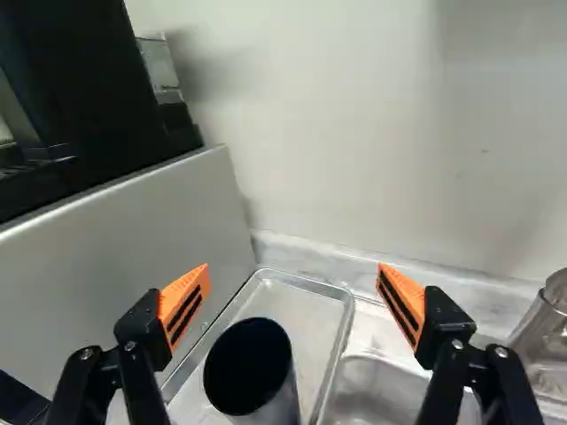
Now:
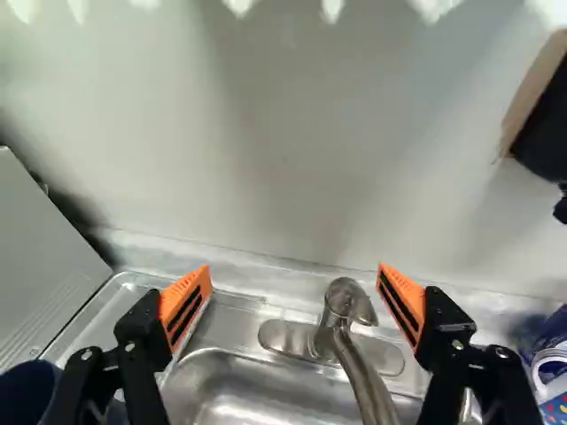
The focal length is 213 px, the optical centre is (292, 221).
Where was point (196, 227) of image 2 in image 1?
[345, 227]
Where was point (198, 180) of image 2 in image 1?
[369, 177]
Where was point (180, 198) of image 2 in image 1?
[341, 197]
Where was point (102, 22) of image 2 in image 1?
[335, 43]
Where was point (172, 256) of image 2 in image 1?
[313, 256]
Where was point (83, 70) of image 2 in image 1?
[300, 85]
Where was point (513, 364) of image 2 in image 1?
on the gripper
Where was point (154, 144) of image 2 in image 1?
[338, 145]
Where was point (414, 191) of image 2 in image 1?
out of view
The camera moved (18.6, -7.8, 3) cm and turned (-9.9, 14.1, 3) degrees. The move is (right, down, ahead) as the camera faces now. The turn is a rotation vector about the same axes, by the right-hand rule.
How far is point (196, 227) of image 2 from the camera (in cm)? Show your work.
Match in image 1: (345, 227)
Lens distortion: small
Without the rotation = (345, 227) rotated by (9.9, -14.1, -3) degrees = (291, 189)
Disparity in x = 291 − 196 = 95 px
Pixels from centre = 291 − 292 = -1 px
Depth = (focal length × move right − pixels from centre × move ahead) / disparity = (213 × 18.6 − (-1) × 3) / 95 = (3961.8 − (-3)) / 95 = 3964.8 / 95 = 41.7 cm
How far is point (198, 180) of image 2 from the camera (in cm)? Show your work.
Match in image 1: (369, 177)
Lens distortion: small
Without the rotation = (369, 177) rotated by (9.9, -14.1, -3) degrees = (313, 138)
Disparity in x = 313 − 198 = 115 px
Pixels from centre = 313 − 292 = 21 px
Depth = (focal length × move right − pixels from centre × move ahead) / disparity = (213 × 18.6 − 21 × 3) / 115 = (3961.8 − 63) / 115 = 3898.8 / 115 = 33.9 cm
